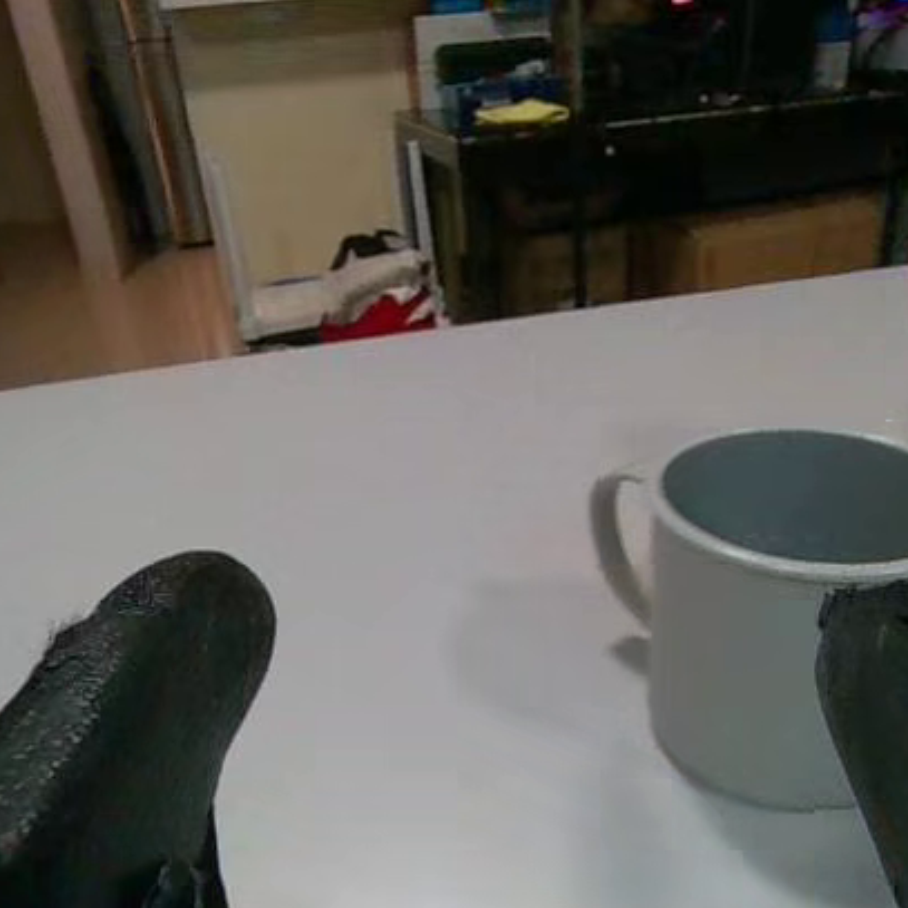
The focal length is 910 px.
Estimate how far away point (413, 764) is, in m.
0.266
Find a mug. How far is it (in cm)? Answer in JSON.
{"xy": [793, 596], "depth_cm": 20.3}
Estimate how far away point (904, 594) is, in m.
0.089
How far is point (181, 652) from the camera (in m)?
0.077
